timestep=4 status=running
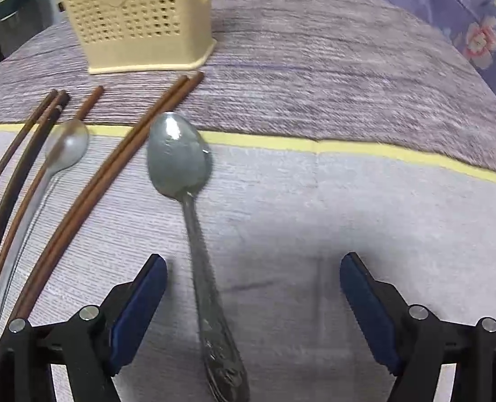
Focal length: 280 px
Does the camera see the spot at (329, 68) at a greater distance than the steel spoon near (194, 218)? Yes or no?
yes
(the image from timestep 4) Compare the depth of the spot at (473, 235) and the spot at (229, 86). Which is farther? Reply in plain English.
In terms of distance to the camera, between the spot at (473, 235) and the spot at (229, 86) the larger belongs to the spot at (229, 86).
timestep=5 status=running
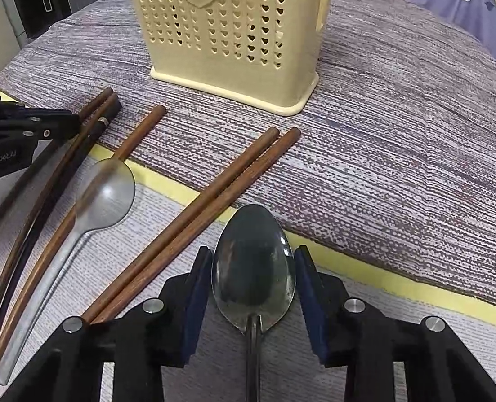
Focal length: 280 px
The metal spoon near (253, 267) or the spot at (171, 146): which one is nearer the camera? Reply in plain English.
Between the spot at (171, 146) and the metal spoon near (253, 267), the nearer to the camera turns out to be the metal spoon near (253, 267).
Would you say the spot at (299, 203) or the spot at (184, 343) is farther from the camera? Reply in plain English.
Checking the spot at (299, 203) against the spot at (184, 343), the farther from the camera turns out to be the spot at (299, 203).
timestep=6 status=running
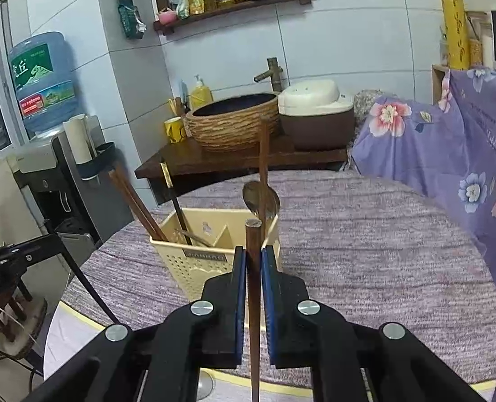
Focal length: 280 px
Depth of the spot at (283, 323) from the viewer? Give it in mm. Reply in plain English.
The camera sees the spot at (283, 323) at a depth of 75 millimetres.
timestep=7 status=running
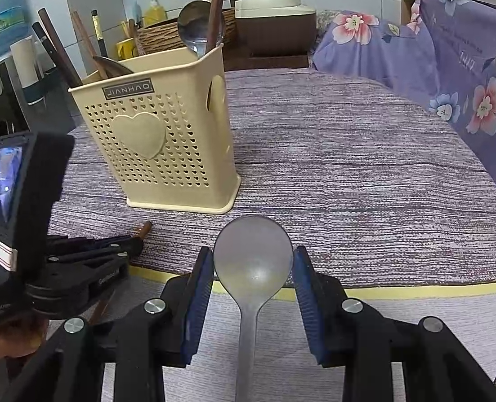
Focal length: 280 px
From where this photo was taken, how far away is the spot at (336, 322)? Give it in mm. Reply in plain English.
In camera coordinates, the spot at (336, 322) has a depth of 75 millimetres.
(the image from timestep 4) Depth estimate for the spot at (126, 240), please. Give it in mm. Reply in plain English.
The camera is separated from the spot at (126, 240) by 136 millimetres.
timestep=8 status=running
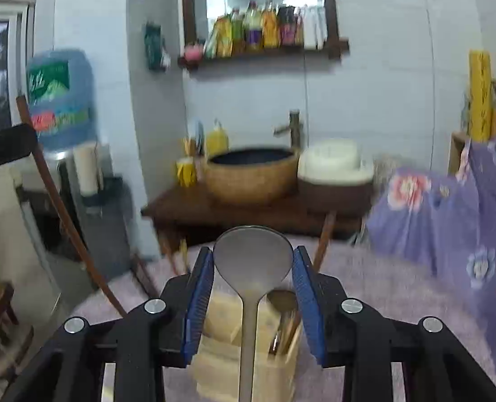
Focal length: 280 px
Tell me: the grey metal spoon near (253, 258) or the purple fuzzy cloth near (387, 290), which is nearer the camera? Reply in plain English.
Of the two, the grey metal spoon near (253, 258) and the purple fuzzy cloth near (387, 290), the one nearest the camera is the grey metal spoon.
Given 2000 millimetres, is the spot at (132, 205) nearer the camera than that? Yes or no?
yes
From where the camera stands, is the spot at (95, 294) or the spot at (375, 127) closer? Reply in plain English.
Between the spot at (95, 294) and the spot at (375, 127), the one more in the foreground is the spot at (95, 294).
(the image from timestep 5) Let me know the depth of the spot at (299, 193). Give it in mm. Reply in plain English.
Looking through the camera, the spot at (299, 193) is about 149 millimetres away.
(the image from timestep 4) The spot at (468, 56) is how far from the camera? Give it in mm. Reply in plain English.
The range from the camera to the spot at (468, 56) is 442 millimetres.
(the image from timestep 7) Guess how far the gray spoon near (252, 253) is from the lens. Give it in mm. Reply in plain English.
The range from the camera to the gray spoon near (252, 253) is 133 millimetres.
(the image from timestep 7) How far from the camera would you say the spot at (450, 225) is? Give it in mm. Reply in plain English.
The spot at (450, 225) lies at roughly 218 millimetres from the camera.
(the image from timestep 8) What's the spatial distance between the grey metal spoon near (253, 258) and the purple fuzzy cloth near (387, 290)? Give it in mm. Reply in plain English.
The purple fuzzy cloth near (387, 290) lies at a distance from the grey metal spoon near (253, 258) of about 465 millimetres.
